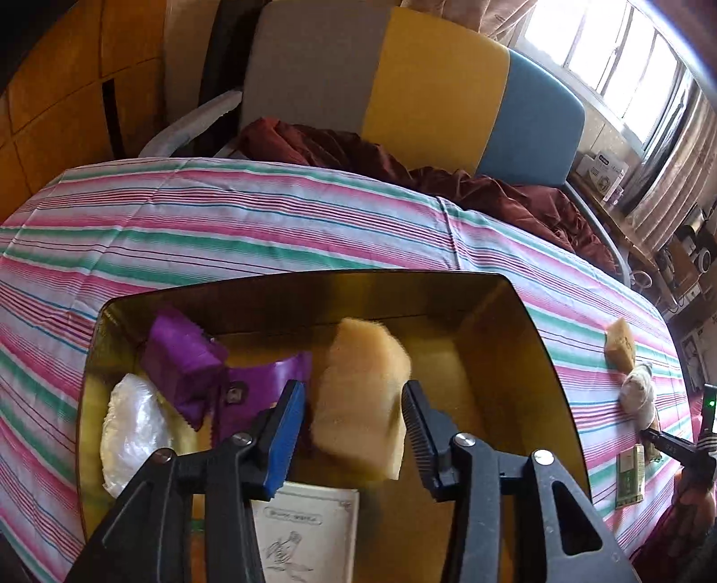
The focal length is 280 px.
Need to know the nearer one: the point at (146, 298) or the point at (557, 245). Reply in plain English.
When the point at (146, 298) and the point at (557, 245) are compared by distance to the camera, the closer is the point at (146, 298).
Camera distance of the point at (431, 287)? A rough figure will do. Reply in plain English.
The camera is separated from the point at (431, 287) by 7 in.
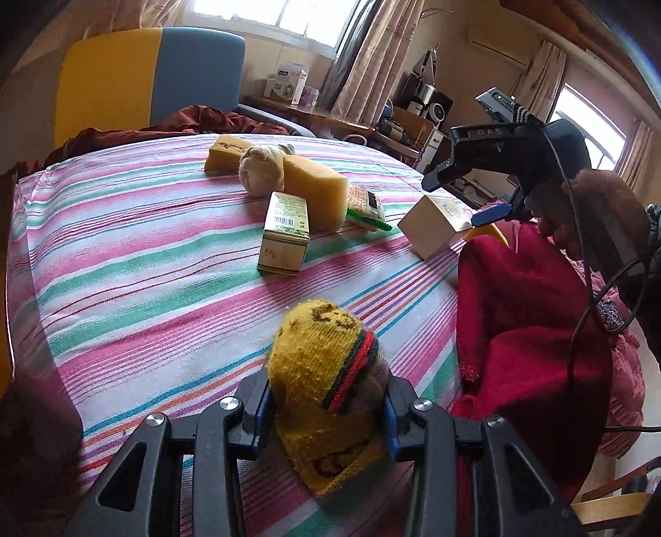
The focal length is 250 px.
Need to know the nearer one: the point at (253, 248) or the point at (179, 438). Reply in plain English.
When the point at (253, 248) and the point at (179, 438) are compared by distance to the camera, the closer is the point at (179, 438).
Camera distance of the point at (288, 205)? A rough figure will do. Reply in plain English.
The camera is separated from the point at (288, 205) by 7 in.
